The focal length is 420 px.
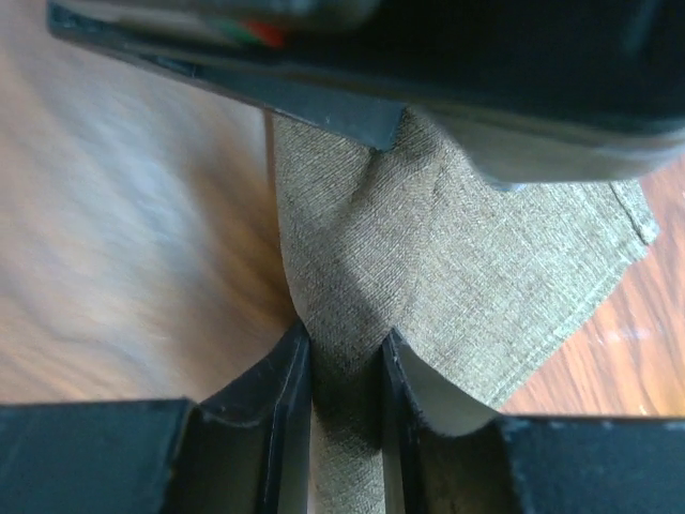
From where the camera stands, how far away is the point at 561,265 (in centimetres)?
17.4

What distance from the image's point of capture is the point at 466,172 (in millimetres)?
148

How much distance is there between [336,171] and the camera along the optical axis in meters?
0.130

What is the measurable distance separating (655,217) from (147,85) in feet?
0.669

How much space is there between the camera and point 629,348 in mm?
213

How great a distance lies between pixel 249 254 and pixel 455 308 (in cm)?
8.1

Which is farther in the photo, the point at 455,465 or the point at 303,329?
the point at 303,329

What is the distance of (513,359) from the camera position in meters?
0.183

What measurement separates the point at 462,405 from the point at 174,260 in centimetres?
11.8

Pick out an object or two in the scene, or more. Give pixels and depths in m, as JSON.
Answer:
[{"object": "wooden table", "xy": [128, 236], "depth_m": 0.130}, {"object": "napkin", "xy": [450, 268], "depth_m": 0.159}]

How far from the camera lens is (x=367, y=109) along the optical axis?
10.7 centimetres

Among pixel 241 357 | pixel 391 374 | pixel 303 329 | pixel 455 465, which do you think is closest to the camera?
pixel 455 465

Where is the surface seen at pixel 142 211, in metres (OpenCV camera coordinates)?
(-0.064, -0.016, 0.128)

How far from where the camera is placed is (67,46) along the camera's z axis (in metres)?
0.108

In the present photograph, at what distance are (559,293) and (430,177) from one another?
85 millimetres

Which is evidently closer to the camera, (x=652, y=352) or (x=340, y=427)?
(x=340, y=427)

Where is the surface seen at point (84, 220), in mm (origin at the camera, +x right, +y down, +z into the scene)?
(-80, -13, 125)

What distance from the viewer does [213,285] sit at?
143 mm
